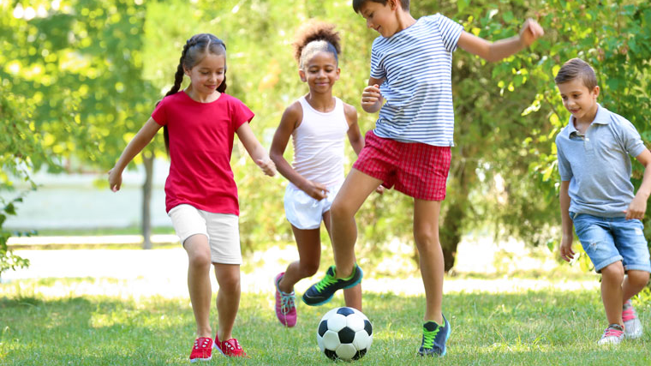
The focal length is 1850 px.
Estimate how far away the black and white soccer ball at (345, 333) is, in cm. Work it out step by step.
Opposite edges: (316, 333), (373, 333)
Actual span ~ 29.5 cm
Apparent span = 373 - 316 = 57 px
Distance = focal length * actual span / apparent span = 1850 * 29.5 / 57 = 957.5 cm
